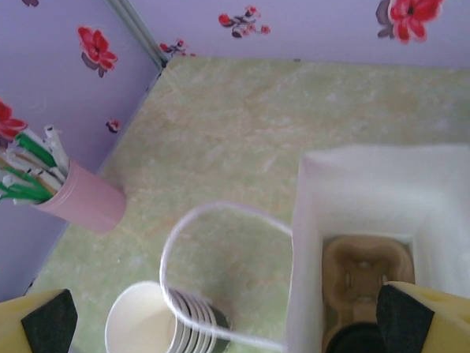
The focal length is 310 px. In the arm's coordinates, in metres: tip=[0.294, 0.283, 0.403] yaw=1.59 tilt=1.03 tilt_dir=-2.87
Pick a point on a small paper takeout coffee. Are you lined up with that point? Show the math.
Small paper takeout coffee: pixel (350, 346)
Spot straight below the gripper: (330, 343)
Error right in the picture ~ 0.019 m
Error up in the picture ~ -0.003 m
Picture right, in the arm's axes = (cos(yaw), sin(yaw)) = (cos(1.59), sin(1.59)) = (-0.019, 1.000)
Picture up, in the arm's axes = (-sin(yaw), cos(yaw)) = (-1.000, -0.019)
Move = error right * picture right + error up * picture up = 0.019 * (-0.019, 1.000) + (-0.003) * (-1.000, -0.019) = (0.003, 0.019) m
Goal = tip + move = (0.294, 0.283) + (0.003, 0.019) = (0.297, 0.302) m
Length of the move = sqrt(0.003**2 + 0.019**2) = 0.019 m
Lined up (within 0.02 m)? 0.019 < 0.02, so yes
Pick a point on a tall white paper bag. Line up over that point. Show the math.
Tall white paper bag: pixel (359, 175)
Spot straight below the gripper: (330, 343)
Error right in the picture ~ 0.059 m
Error up in the picture ~ 0.120 m
Picture right, in the arm's axes = (cos(yaw), sin(yaw)) = (cos(1.59), sin(1.59)) = (-0.019, 1.000)
Picture up, in the arm's axes = (-sin(yaw), cos(yaw)) = (-1.000, -0.019)
Move = error right * picture right + error up * picture up = 0.059 * (-0.019, 1.000) + 0.120 * (-1.000, -0.019) = (-0.121, 0.057) m
Goal = tip + move = (0.294, 0.283) + (-0.121, 0.057) = (0.173, 0.340) m
Length of the move = sqrt((-0.121)**2 + 0.057**2) = 0.134 m
Lined up before the move (within 0.02 m)? 0.134 >= 0.02, so no
